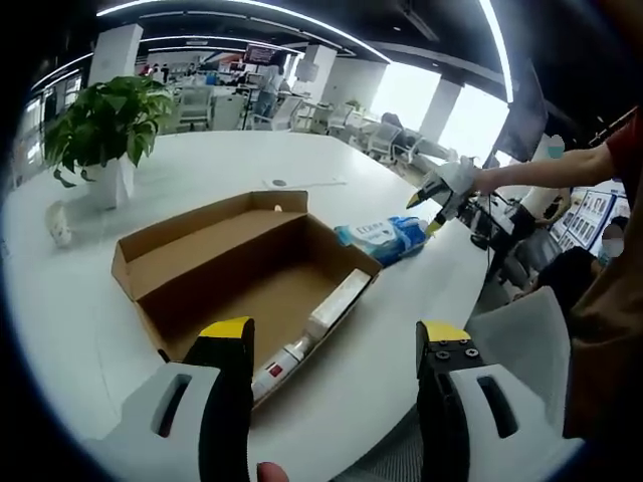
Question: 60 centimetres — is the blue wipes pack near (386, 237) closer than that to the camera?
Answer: yep

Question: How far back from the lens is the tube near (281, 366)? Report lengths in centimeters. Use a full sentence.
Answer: The distance between the camera and the tube near (281, 366) comes out to 20.6 centimetres.

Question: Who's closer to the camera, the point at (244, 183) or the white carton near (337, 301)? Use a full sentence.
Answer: Between the point at (244, 183) and the white carton near (337, 301), the lens is nearest to the white carton near (337, 301).

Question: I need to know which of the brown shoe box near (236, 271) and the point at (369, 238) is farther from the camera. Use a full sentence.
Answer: Of the brown shoe box near (236, 271) and the point at (369, 238), the more remote from the camera is the point at (369, 238).

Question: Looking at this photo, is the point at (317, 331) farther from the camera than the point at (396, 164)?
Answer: nope

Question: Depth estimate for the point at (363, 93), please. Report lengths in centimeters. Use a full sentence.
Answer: Seen from the camera, the point at (363, 93) lies at a depth of 515.5 centimetres.

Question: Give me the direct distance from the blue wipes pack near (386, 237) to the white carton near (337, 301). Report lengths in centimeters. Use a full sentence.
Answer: The distance of the blue wipes pack near (386, 237) from the white carton near (337, 301) is about 19.8 centimetres.

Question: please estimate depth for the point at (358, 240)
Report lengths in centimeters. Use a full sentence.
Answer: From the viewpoint of this photo, the point at (358, 240) is 39.1 centimetres away.

